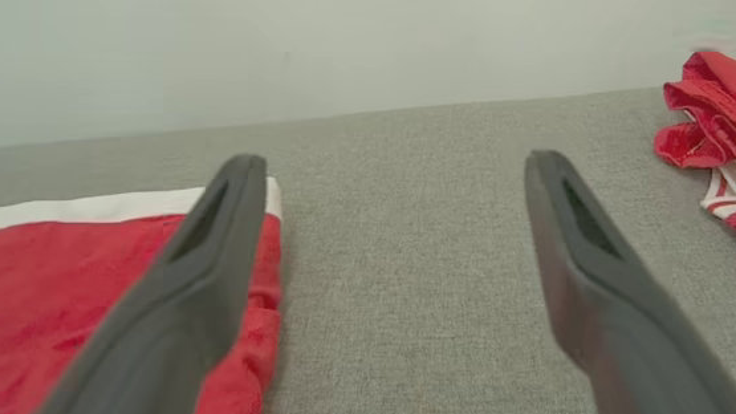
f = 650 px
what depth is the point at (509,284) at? approximately 291 millimeters
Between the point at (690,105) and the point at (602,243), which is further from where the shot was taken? the point at (690,105)
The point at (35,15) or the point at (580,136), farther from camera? the point at (35,15)
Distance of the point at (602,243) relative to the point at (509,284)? approximately 207 millimeters
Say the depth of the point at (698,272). approximately 281 millimeters
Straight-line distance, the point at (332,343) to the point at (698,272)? approximately 165 millimeters
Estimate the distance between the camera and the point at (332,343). approximately 280 millimeters
